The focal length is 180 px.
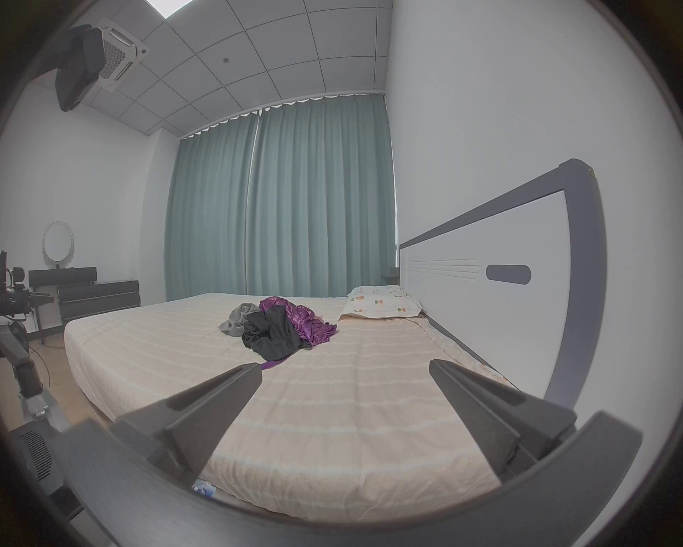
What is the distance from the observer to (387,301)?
979 millimetres

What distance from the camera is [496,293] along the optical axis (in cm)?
37.1

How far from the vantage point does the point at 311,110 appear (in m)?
1.867

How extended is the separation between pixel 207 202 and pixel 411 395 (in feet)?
9.461

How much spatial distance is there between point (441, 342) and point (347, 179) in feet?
6.080

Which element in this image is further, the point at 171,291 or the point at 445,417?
the point at 171,291

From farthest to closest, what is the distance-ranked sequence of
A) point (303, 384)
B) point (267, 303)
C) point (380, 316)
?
point (380, 316), point (267, 303), point (303, 384)

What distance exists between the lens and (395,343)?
0.639 meters

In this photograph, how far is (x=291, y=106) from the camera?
1.887 meters

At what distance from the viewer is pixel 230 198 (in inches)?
79.79

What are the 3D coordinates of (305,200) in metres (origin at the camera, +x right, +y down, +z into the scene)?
(-0.394, -0.815, 1.942)

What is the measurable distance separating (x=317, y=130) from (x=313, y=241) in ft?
4.553

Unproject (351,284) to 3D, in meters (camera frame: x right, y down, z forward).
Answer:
(0.115, 0.115, 1.980)

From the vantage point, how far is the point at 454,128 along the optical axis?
49.1 cm

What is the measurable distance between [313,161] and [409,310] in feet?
6.234

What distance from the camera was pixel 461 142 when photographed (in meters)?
0.465

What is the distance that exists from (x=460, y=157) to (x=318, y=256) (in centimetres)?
161.6

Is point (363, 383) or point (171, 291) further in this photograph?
point (171, 291)

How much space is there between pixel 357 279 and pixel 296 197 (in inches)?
44.97

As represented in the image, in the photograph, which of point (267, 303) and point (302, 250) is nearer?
point (267, 303)

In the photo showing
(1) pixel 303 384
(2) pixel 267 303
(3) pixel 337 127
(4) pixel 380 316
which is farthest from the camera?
(3) pixel 337 127

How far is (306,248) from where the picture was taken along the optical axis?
77.65 inches

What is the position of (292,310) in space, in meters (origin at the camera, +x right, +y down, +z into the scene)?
(-0.218, 0.162, 0.804)
